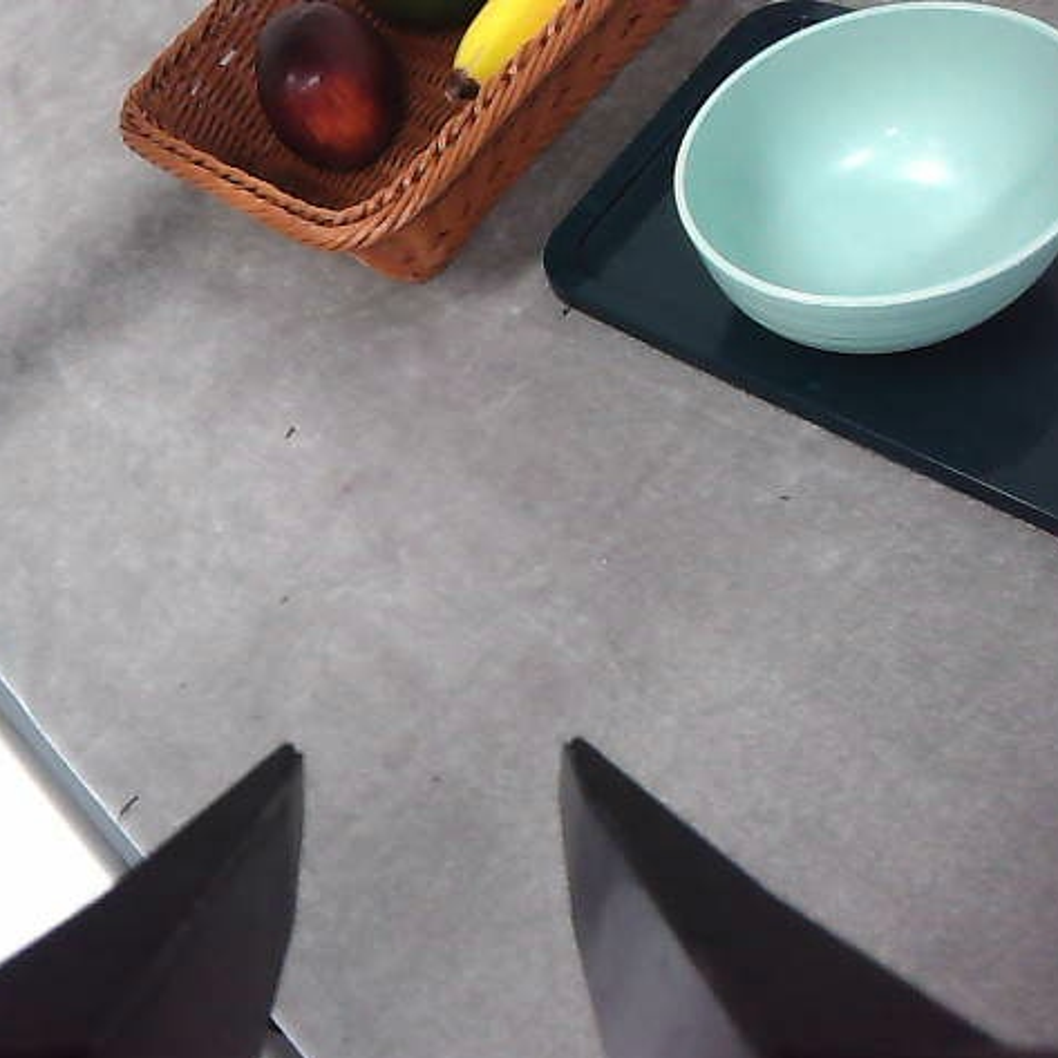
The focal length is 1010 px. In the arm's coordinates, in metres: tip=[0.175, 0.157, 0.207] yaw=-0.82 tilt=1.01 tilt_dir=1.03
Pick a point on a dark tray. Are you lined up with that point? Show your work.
Dark tray: pixel (1007, 412)
Where the gripper would land if lowered vertically: (702, 1004)
Error right in the picture ≈ 0.115 m
Error up in the picture ≈ 0.158 m
Picture right, in the arm's axes = (cos(yaw), sin(yaw)) = (cos(-0.82), sin(-0.82)) = (0.682, -0.731)
Picture up, in the arm's axes = (-sin(yaw), cos(yaw)) = (0.731, 0.682)
Move = error right * picture right + error up * picture up = 0.115 * (0.682, -0.731) + 0.158 * (0.731, 0.682) = (0.194, 0.024) m
New position = tip + move = (0.175, 0.157) + (0.194, 0.024) = (0.369, 0.181) m
Distance to move = sqrt(0.194^2 + 0.024^2) = 0.195 m
Lined up (within 0.02 m)? 0.195 >= 0.02, so no
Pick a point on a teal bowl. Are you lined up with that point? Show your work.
Teal bowl: pixel (889, 173)
Where the gripper would land if lowered vertically: (702, 1004)
Error right in the picture ≈ 0.104 m
Error up in the picture ≈ 0.258 m
Picture right, in the arm's axes = (cos(yaw), sin(yaw)) = (cos(-0.82), sin(-0.82)) = (0.682, -0.731)
Picture up, in the arm's axes = (-sin(yaw), cos(yaw)) = (0.731, 0.682)
Move = error right * picture right + error up * picture up = 0.104 * (0.682, -0.731) + 0.258 * (0.731, 0.682) = (0.260, 0.100) m
New position = tip + move = (0.175, 0.157) + (0.260, 0.100) = (0.435, 0.257) m
Distance to move = sqrt(0.260^2 + 0.100^2) = 0.279 m
Lined up (within 0.02 m)? 0.279 >= 0.02, so no
